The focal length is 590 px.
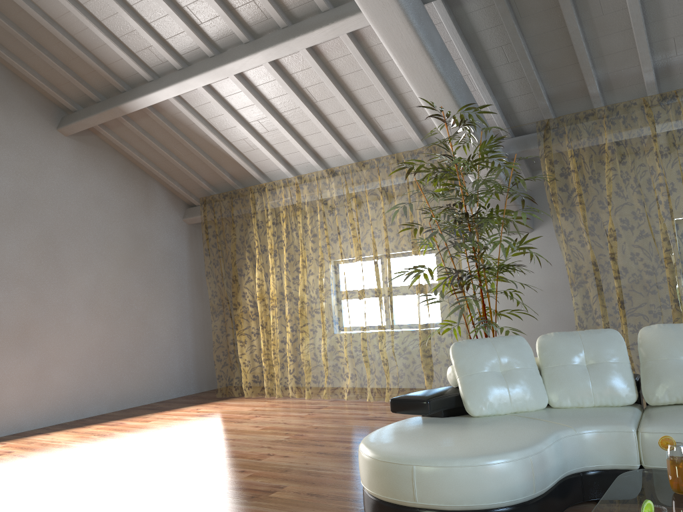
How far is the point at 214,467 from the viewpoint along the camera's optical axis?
403 centimetres

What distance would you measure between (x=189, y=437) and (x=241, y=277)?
12.4 m

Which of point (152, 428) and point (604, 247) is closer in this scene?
point (152, 428)

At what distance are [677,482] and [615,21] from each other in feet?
12.1

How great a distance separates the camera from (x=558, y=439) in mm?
2717

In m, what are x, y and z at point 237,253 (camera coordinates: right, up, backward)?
(-3.15, 0.09, -17.83)

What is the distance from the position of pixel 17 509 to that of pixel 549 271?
504 cm

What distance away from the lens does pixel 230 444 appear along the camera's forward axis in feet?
15.4

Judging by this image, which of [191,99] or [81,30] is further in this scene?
[191,99]

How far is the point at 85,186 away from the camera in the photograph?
6908mm

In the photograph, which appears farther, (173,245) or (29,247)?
(173,245)

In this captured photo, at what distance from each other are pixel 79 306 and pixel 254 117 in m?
2.90

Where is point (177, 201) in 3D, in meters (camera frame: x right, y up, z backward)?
(-2.24, 0.74, -8.06)

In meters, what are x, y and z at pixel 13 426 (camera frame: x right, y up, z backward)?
(-3.29, -1.71, -5.93)

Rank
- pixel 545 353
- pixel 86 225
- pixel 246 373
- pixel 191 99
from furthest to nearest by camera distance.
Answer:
1. pixel 246 373
2. pixel 86 225
3. pixel 191 99
4. pixel 545 353

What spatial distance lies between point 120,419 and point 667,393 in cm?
529

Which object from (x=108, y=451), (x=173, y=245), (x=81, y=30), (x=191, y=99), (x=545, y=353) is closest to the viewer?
(x=545, y=353)

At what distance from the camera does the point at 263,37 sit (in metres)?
5.15

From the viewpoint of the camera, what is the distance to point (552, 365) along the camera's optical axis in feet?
10.9

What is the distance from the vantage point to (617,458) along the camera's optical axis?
2.78 m

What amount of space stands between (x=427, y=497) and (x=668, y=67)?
13.6 feet

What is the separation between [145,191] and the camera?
7.63 meters

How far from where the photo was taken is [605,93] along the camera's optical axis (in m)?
5.14
